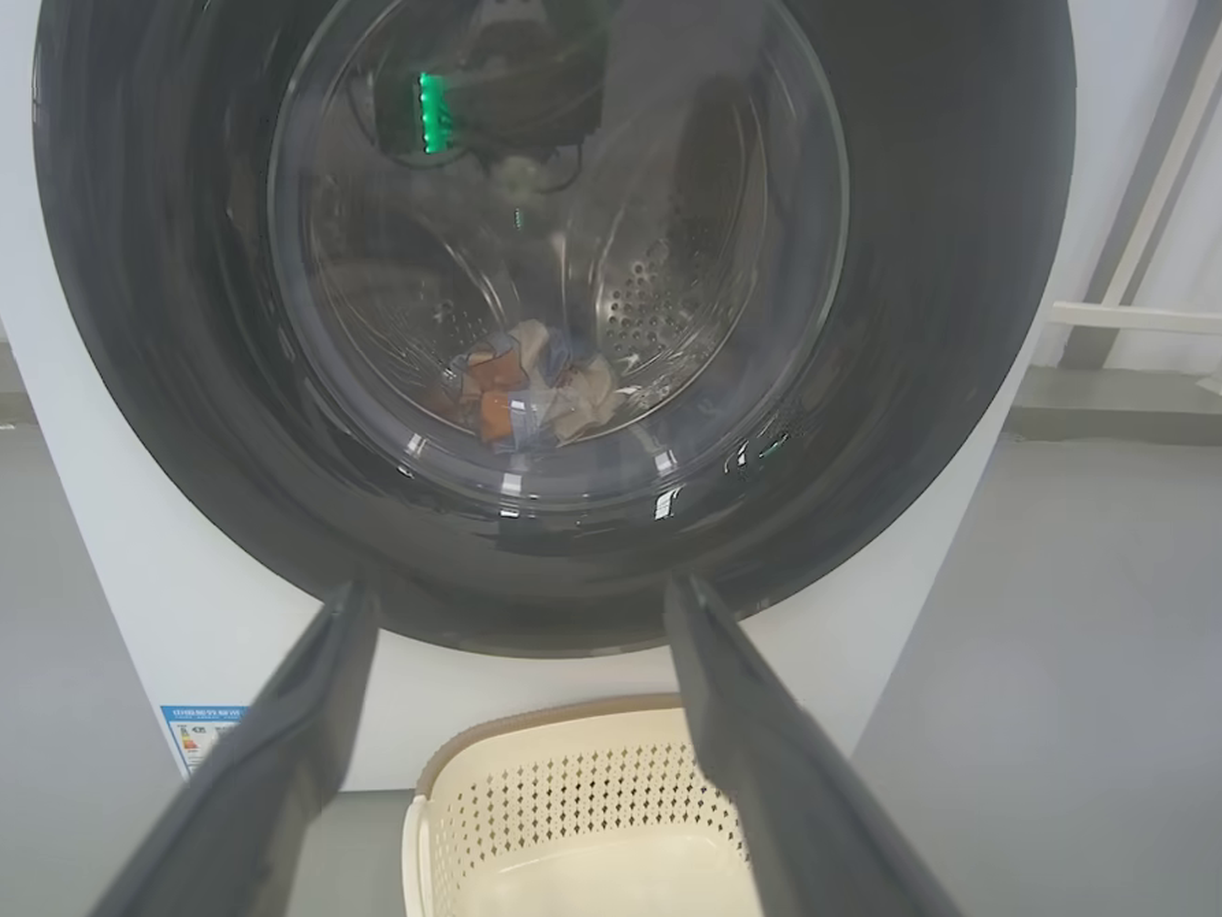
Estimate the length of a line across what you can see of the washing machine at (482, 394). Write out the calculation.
Real size ≈ 54.5 cm
Edge pixels: (30, 394), (1010, 394)
Size in pixels = 1010 - 30 = 980 px
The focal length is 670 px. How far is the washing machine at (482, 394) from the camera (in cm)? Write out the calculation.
Depth = focal length * real size / size in pixels = 670 * 54.5 / 980 = 37.3 cm
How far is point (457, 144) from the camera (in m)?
0.33
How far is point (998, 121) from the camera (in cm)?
29.1
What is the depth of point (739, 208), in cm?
35.0
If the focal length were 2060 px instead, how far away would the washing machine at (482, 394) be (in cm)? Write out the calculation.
Depth = focal length * real size / size in pixels = 2060 * 54.5 / 980 = 114.6 cm
